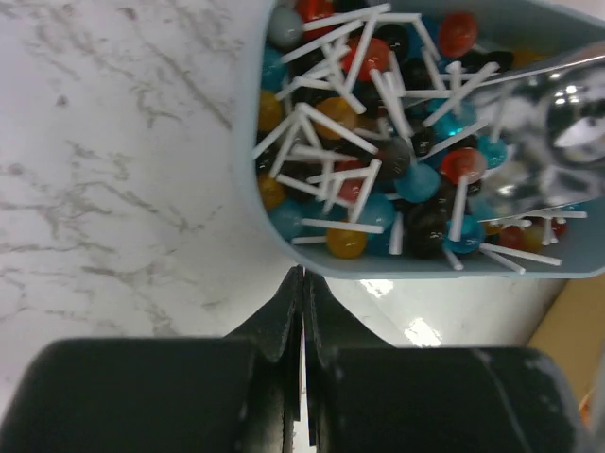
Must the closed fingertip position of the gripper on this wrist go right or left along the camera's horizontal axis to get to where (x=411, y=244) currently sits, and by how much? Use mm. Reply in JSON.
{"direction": "right", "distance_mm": 41}

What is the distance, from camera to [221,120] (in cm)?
13.9

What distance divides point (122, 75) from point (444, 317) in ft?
0.597

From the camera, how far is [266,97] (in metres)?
0.125

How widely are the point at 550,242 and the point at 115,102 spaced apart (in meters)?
0.199

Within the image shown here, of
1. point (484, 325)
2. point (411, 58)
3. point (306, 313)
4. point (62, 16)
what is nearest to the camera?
point (306, 313)

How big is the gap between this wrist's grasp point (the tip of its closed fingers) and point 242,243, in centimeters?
2.8

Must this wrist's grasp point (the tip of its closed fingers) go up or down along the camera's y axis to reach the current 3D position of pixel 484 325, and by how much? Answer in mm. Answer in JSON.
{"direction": "down", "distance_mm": 36}

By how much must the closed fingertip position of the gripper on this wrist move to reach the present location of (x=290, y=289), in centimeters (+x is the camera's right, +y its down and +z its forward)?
(-0.4, 0.0, -3.5)

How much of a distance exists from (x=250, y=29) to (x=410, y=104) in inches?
2.60

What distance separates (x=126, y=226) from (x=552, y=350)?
22.2 cm

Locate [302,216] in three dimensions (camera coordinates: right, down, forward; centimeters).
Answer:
(-0.2, -0.4, 13.2)

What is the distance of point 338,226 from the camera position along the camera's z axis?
0.417 ft

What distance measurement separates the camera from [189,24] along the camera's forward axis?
13.0cm

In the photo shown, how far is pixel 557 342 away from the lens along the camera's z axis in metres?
0.202

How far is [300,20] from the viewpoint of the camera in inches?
4.96

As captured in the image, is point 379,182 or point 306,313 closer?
point 306,313

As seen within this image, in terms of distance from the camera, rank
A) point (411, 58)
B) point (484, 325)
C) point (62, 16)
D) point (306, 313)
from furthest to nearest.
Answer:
point (484, 325) > point (411, 58) > point (62, 16) > point (306, 313)

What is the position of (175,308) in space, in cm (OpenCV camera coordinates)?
(-5.2, 3.2, 14.5)

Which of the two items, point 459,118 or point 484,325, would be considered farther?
point 484,325

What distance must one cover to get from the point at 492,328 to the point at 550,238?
0.203 feet

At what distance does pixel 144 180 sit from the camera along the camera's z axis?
134 mm

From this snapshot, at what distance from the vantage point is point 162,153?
0.134m

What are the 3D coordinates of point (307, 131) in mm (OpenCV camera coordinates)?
(0, -33, 127)

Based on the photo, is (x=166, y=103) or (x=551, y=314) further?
(x=551, y=314)

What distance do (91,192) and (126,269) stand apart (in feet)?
0.099

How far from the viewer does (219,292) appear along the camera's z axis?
5.92 inches
